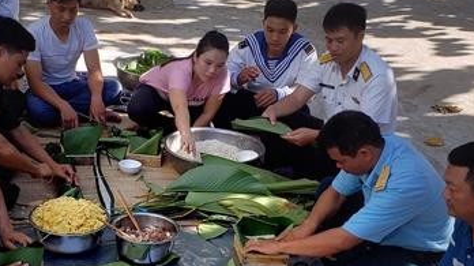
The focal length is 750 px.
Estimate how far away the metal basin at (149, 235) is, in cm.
341.0
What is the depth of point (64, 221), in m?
3.457
